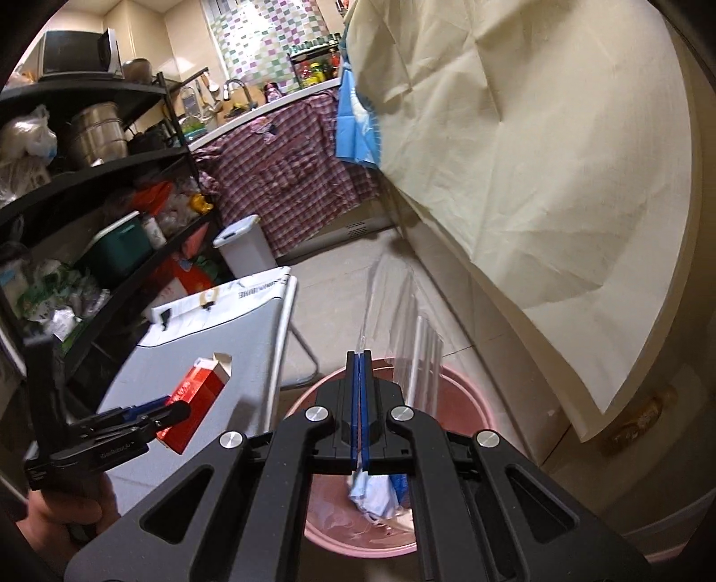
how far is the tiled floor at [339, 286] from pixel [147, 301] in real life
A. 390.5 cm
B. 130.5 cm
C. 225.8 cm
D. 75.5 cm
D

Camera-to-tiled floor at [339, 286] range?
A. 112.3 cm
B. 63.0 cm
A

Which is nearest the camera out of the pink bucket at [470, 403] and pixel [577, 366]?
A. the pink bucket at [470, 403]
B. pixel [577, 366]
B

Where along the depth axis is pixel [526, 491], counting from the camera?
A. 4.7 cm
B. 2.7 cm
A

